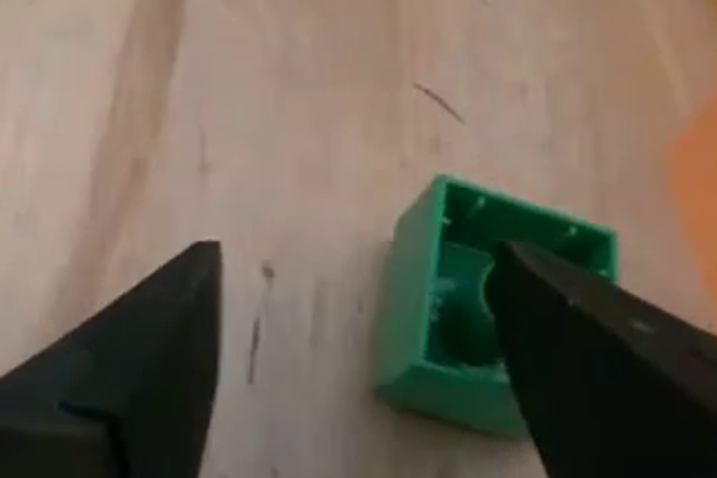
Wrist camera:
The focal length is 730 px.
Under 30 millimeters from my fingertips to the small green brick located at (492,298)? yes
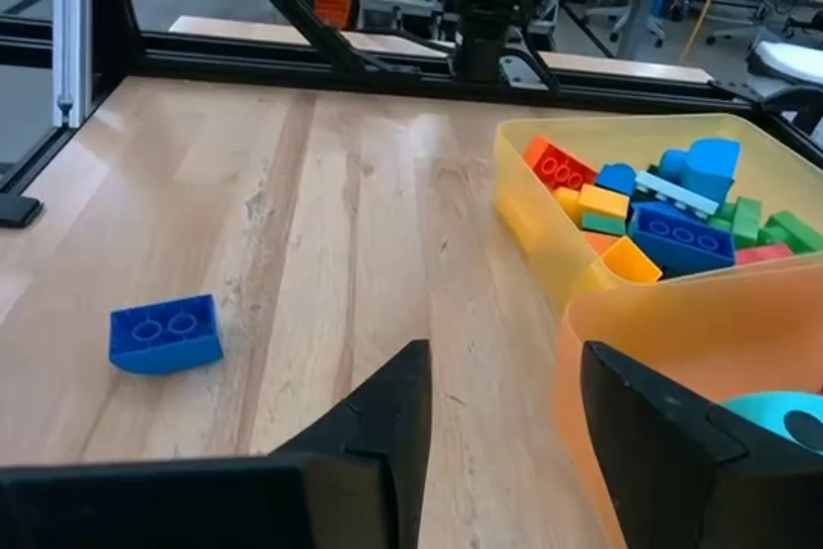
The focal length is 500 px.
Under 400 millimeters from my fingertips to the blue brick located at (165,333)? yes
